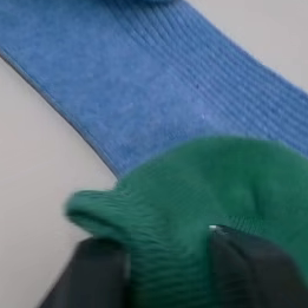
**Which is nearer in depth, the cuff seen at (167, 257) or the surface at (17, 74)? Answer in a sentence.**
Out of the cuff seen at (167, 257) and the surface at (17, 74), closest to the camera is the cuff seen at (167, 257).

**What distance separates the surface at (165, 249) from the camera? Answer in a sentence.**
The estimated depth of the surface at (165, 249) from the camera is 3.4 inches.

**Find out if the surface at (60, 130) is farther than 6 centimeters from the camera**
yes

